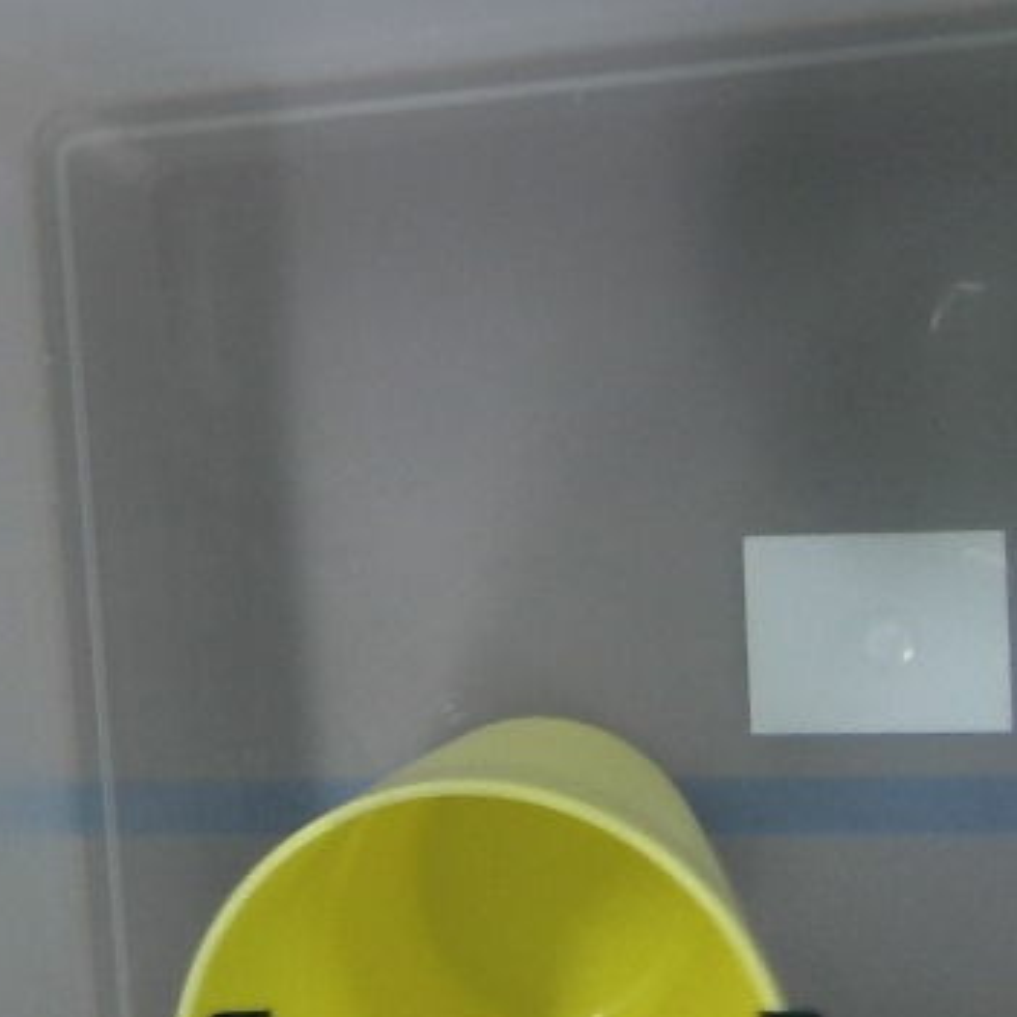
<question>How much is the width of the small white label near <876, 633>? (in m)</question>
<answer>around 0.044 m</answer>
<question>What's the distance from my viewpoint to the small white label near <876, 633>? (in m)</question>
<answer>around 0.237 m</answer>
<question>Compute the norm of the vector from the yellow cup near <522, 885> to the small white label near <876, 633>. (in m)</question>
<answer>around 0.077 m</answer>
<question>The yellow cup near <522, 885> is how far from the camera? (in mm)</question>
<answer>around 241 mm</answer>
